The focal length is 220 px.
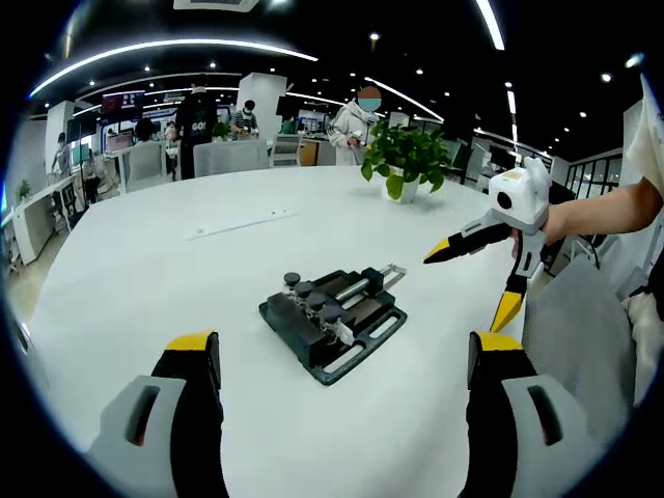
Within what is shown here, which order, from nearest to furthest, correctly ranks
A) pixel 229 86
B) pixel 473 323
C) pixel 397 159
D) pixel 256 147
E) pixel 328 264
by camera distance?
pixel 473 323
pixel 328 264
pixel 397 159
pixel 256 147
pixel 229 86

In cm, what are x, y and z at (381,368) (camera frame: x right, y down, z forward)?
(4.6, 14.4, 21.1)

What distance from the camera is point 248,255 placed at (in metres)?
0.380

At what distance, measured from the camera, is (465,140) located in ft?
6.183

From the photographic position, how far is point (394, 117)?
16.743 feet

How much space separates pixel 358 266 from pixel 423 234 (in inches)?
10.29

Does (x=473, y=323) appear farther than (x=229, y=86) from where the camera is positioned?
No

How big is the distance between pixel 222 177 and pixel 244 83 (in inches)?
207.51

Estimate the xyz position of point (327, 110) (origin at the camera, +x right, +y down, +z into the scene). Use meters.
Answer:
(-0.367, -3.775, 5.562)

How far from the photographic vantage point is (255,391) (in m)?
0.166

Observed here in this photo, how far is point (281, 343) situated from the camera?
0.227 meters

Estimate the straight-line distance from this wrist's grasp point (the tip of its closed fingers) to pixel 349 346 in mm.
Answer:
135

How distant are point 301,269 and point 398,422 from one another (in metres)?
0.279

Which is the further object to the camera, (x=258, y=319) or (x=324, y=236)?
(x=324, y=236)

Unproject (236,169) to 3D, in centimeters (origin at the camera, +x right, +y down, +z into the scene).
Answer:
(-62.9, -42.7, 116.9)

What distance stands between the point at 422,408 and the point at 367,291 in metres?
0.175

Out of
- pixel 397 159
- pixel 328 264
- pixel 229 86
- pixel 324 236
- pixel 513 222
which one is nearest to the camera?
pixel 513 222

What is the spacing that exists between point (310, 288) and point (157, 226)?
49.5cm

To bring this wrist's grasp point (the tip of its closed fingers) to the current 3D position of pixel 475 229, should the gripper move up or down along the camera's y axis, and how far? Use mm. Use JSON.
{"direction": "up", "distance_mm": 72}

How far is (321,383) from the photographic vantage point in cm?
18.9

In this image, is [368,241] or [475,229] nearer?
[475,229]

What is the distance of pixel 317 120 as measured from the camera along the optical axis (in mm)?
5546

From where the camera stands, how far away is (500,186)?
197 millimetres

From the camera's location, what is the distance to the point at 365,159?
78.8 cm

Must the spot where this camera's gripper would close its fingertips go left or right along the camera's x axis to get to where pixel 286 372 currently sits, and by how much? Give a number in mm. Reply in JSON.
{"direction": "left", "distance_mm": 59}

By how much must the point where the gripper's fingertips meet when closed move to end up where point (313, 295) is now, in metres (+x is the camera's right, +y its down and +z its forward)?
(-0.031, -0.001, 0.108)

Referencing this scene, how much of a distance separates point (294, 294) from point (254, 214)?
0.380 metres
